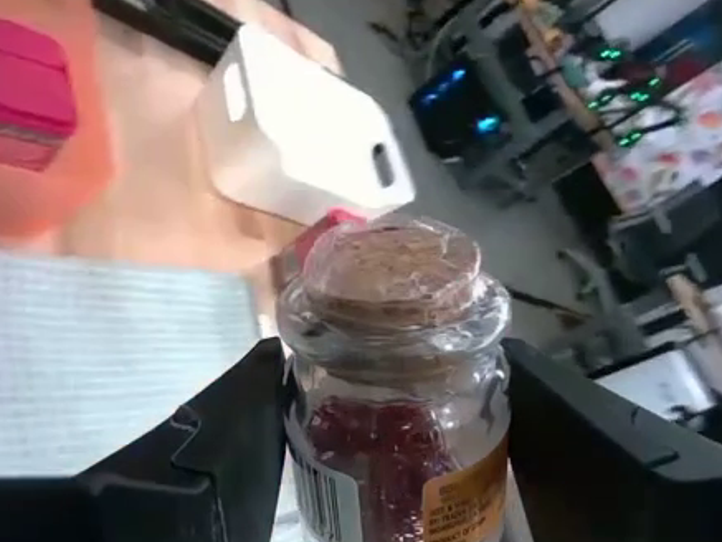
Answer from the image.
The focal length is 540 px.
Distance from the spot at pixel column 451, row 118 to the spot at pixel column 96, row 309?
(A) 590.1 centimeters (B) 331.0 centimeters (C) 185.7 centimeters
(B)

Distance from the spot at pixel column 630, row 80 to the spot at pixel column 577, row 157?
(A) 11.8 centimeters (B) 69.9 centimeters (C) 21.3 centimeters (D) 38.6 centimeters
(B)

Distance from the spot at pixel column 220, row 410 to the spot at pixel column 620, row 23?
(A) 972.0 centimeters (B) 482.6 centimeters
(B)

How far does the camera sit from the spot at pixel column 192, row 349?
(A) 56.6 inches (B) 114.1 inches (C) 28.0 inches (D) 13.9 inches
(D)

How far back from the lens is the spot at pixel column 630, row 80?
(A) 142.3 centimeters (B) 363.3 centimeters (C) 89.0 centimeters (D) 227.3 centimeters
(B)

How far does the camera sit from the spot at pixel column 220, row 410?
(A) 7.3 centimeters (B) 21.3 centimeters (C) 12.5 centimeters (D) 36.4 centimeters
(A)

